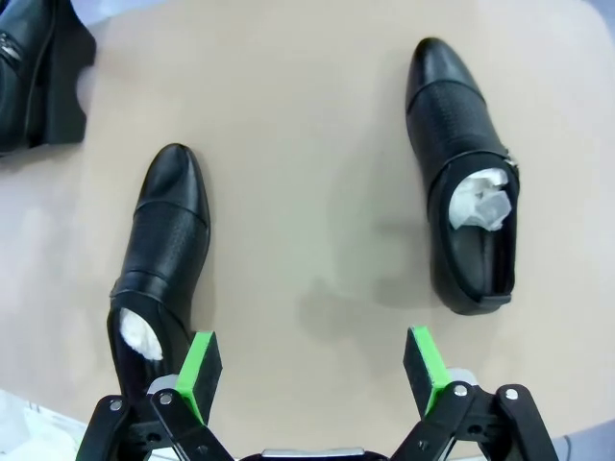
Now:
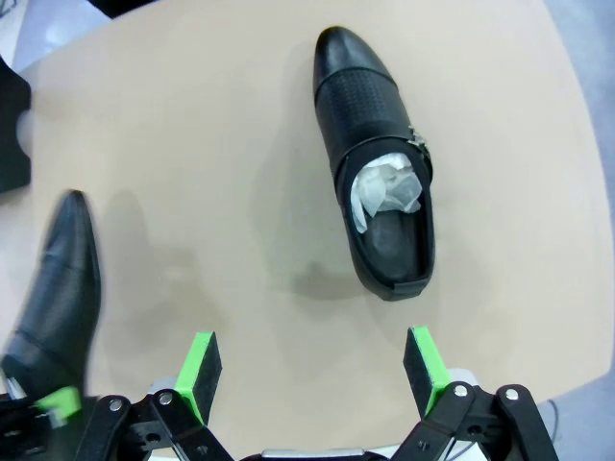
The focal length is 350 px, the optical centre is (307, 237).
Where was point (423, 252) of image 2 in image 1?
[503, 269]
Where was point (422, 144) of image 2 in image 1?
[515, 165]
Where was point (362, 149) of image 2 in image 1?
[464, 160]
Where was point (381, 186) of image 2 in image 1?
[472, 200]
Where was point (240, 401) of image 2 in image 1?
[281, 401]
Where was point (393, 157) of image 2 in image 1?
[493, 173]
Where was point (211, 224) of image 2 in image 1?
[284, 213]
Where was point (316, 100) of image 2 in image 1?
[410, 107]
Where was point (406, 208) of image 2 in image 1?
[490, 226]
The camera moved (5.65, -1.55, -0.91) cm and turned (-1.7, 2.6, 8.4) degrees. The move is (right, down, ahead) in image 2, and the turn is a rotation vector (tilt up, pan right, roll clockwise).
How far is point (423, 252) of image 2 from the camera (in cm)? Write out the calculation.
Same point in image 1: (503, 269)
Lens distortion: too large to triangulate
Depth ≈ 27.1 cm
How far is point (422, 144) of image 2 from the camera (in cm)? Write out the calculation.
Same point in image 1: (515, 165)
Lens distortion: too large to triangulate
Depth ≈ 26.2 cm
